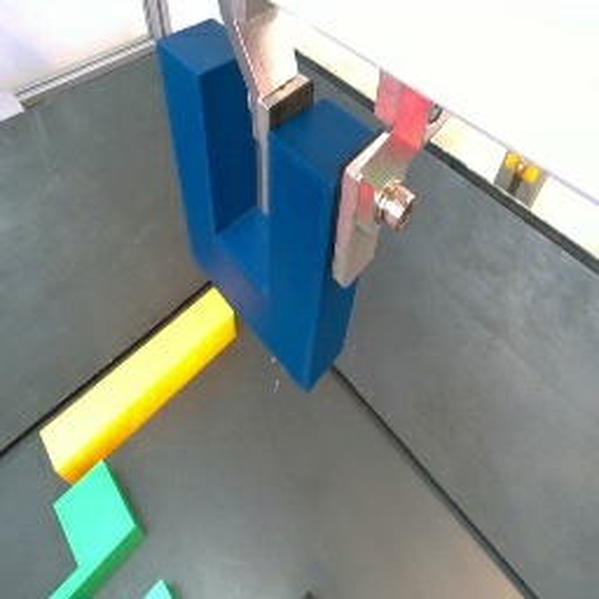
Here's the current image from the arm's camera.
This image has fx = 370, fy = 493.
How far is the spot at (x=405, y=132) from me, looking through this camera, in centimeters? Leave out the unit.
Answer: 10.6
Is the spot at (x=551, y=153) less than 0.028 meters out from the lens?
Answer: no
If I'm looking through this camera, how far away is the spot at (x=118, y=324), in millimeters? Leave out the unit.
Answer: 411
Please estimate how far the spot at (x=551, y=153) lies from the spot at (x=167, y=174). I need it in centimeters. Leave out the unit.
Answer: 43.0
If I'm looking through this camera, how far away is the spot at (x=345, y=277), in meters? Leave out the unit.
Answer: 0.142
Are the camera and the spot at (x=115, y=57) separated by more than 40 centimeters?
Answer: yes
